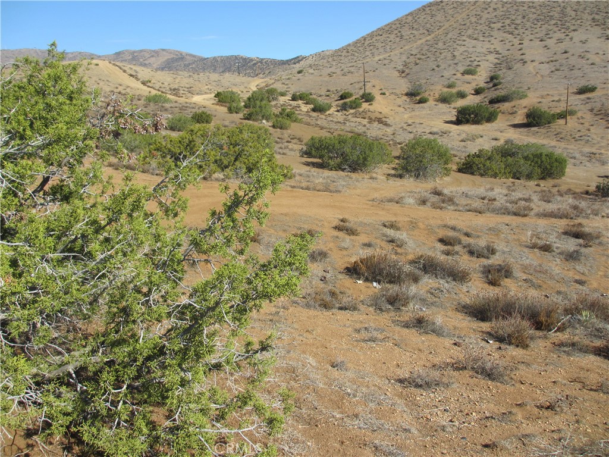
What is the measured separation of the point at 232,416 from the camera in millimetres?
4395

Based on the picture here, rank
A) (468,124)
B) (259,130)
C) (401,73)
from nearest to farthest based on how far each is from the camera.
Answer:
(259,130), (468,124), (401,73)

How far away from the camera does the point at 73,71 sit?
4.61m

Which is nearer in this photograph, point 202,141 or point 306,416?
point 306,416

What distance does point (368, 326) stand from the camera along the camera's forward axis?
7141 millimetres

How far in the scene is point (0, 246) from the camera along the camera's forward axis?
3078 mm

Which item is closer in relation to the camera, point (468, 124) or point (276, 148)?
point (276, 148)

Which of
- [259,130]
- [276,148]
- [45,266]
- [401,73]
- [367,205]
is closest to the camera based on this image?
[45,266]

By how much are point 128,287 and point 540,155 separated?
1205 inches

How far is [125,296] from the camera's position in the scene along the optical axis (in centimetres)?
340

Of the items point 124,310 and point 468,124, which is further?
point 468,124

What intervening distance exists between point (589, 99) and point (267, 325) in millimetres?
54654

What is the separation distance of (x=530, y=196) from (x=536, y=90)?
41.7 metres

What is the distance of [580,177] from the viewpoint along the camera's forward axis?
29.5 meters

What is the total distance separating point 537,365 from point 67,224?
19.5 ft

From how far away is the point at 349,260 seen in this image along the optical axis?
10750mm

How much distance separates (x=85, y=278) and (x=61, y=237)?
1.25ft

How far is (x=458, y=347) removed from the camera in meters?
6.60

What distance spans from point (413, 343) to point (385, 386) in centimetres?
149

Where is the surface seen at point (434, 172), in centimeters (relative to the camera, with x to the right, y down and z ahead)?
(698, -302, 2423)

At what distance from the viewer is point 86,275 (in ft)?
11.2

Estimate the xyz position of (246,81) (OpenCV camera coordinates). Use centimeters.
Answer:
(-1009, -2562, 7856)

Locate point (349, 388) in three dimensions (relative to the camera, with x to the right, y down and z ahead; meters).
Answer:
(0.52, 1.83, 5.14)
